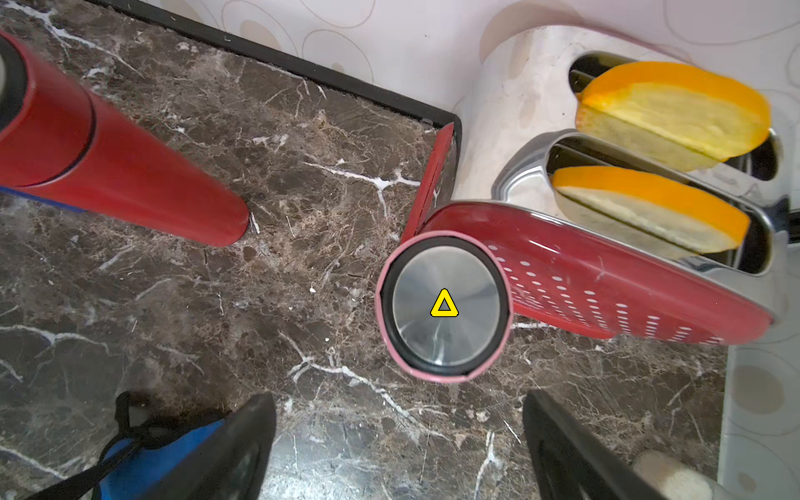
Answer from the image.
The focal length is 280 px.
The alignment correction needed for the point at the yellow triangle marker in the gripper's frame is 20 millimeters right and 11 millimeters up.
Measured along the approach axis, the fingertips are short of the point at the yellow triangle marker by 40 millimeters.
